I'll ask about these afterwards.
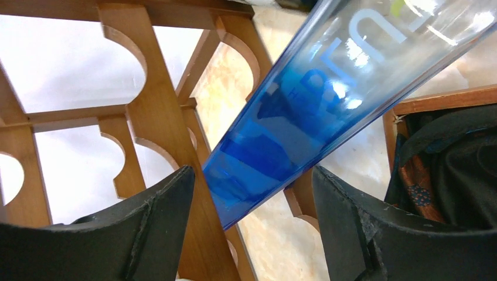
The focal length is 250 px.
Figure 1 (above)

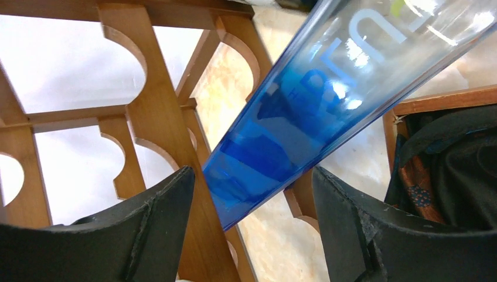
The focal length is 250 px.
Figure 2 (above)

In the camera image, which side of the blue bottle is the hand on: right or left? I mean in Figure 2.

left

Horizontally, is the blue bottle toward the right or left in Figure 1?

right

